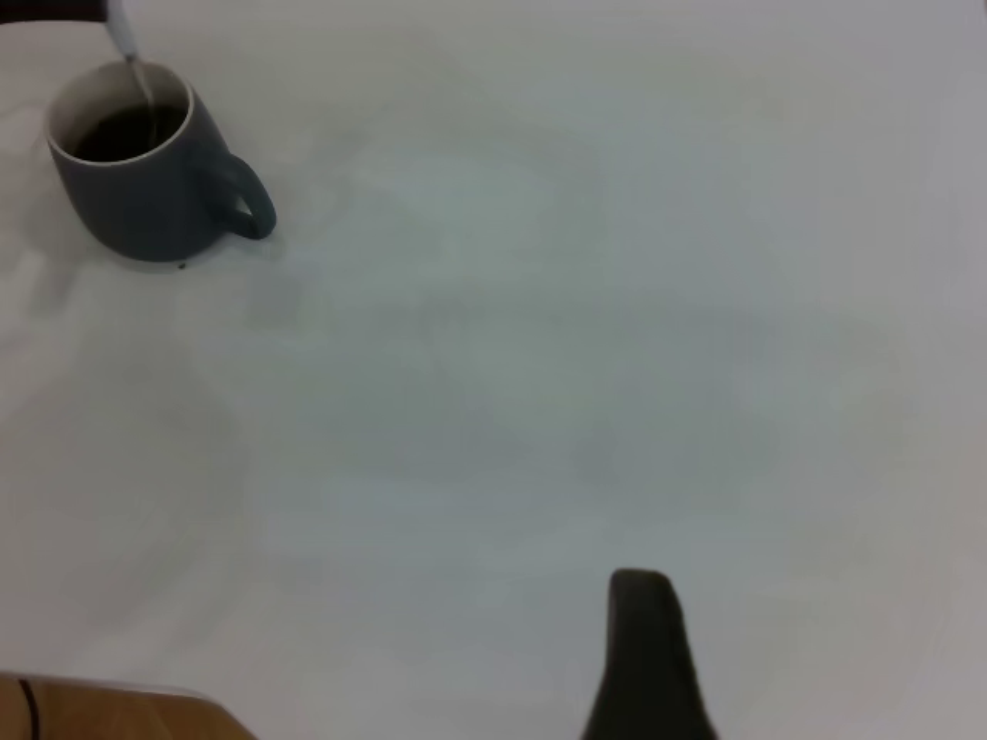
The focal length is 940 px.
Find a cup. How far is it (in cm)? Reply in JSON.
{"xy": [159, 207], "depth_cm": 53.1}
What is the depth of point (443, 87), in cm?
65.0
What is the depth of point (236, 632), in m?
0.463
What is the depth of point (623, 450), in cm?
51.4
